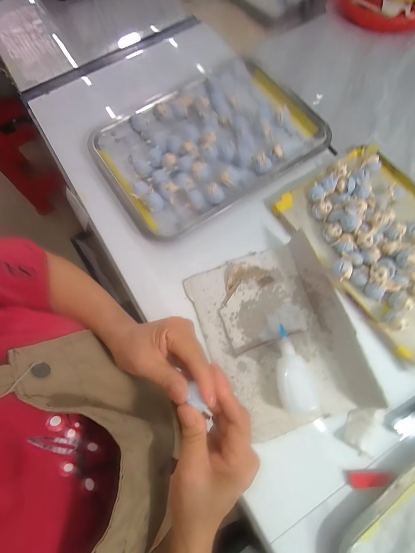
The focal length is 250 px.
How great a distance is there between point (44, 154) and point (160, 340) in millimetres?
1704

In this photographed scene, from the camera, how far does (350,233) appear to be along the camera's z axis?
345 millimetres

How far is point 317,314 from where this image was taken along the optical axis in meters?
0.327

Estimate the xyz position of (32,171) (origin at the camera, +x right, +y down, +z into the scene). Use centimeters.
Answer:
(-99.4, -59.0, 155.3)

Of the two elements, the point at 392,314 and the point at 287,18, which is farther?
the point at 287,18

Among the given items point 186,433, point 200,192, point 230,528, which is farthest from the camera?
point 230,528

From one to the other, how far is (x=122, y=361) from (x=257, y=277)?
21.0 centimetres

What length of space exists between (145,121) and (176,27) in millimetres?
343

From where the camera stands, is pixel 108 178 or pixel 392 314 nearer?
pixel 392 314

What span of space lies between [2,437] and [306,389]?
283 millimetres

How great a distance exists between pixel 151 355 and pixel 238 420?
0.312 ft

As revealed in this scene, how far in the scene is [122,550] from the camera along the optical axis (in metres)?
0.183

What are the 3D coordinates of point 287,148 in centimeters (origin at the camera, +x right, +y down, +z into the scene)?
(14.3, -21.9, 43.8)

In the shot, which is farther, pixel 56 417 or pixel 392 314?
pixel 392 314

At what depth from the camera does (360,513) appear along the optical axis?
24.8cm

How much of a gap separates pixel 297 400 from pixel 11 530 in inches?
10.33

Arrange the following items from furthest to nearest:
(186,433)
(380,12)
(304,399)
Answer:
(380,12), (304,399), (186,433)

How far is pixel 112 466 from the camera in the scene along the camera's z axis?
21.5 cm

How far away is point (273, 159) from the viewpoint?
425mm

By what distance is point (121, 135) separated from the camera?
47.1 cm

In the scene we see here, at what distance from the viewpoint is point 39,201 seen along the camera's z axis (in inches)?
53.24

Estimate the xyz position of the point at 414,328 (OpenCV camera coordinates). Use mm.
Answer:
(274, 70, 307)

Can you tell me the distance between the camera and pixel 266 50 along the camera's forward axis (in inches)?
21.70
